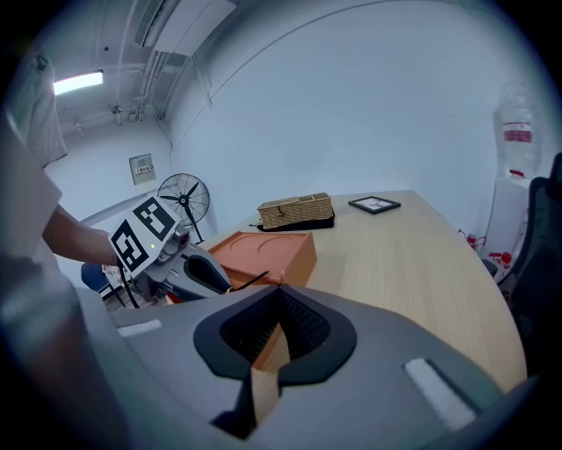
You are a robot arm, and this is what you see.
How far does the camera sit from the surface at (x=226, y=237)?
(A) 62 cm
(B) 106 cm

(A)

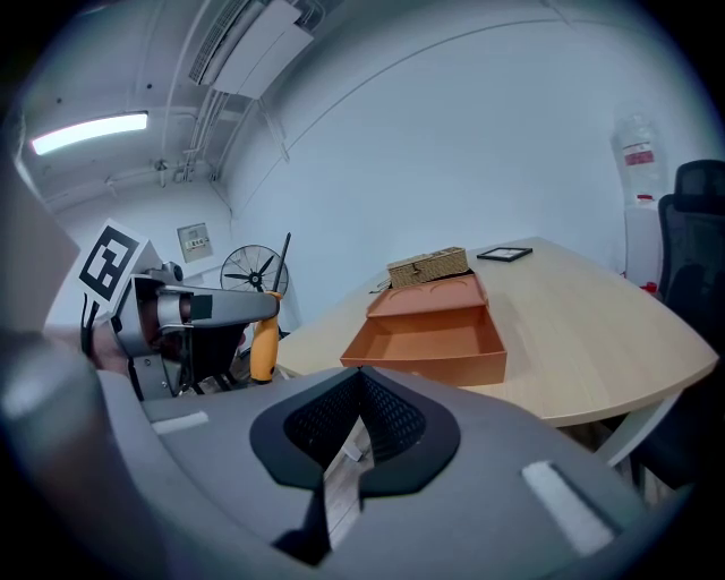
How far does the camera sit from the surface at (x=273, y=170)?
(A) 72 cm
(B) 16 cm
(C) 151 cm
(D) 34 cm

(C)

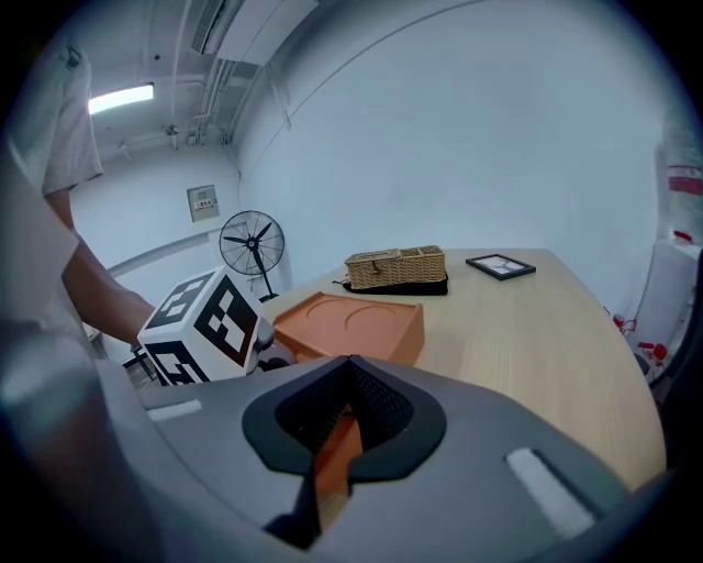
How far does the camera sit from the surface at (x=409, y=327)?
(A) 8 cm
(B) 21 cm
(C) 13 cm

(B)

